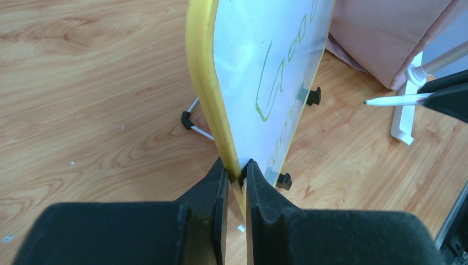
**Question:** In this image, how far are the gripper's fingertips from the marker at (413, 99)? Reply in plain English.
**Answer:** Close to 0.166 m.

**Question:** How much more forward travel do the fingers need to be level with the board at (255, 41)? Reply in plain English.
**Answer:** 0.015 m in the pointing direction.

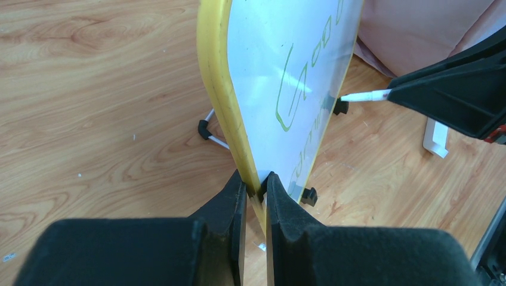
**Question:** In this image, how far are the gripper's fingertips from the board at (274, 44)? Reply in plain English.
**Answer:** Close to 0.076 m.

